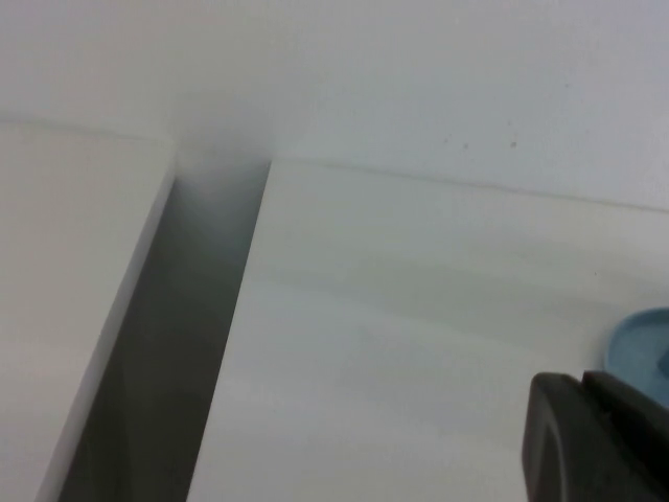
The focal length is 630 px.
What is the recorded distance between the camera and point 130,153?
0.555 meters

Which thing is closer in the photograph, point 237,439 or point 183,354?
point 237,439

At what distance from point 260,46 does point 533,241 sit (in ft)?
0.915

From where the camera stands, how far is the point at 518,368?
0.388 meters

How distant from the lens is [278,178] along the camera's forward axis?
0.556 meters

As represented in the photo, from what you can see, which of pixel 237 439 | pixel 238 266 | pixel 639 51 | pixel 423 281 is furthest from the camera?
pixel 238 266

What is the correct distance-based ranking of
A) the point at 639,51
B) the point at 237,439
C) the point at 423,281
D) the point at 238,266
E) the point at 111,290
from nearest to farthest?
the point at 237,439 → the point at 111,290 → the point at 423,281 → the point at 639,51 → the point at 238,266

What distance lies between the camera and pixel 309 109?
22.09 inches

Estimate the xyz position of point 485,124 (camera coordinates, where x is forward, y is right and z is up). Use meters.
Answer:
(0.570, 0.139, 0.121)

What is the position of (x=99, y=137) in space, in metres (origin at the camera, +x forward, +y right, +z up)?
(0.572, -0.207, 0.110)

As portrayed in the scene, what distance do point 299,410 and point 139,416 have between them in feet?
1.645

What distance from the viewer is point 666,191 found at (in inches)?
23.71

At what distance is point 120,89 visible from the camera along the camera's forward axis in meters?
0.552

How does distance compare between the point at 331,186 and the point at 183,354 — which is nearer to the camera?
the point at 331,186

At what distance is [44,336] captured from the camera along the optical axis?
1.174 feet

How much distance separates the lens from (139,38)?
1.731ft

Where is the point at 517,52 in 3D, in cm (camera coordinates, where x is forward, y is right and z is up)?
(53.7, 15.8, 17.5)

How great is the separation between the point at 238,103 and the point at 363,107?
0.110 metres

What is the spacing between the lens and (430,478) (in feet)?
1.017

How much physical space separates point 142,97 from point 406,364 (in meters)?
0.343

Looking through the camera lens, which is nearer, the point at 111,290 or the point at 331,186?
the point at 111,290

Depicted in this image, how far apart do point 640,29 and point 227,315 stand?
0.475 m

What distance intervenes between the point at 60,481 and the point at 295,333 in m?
0.149
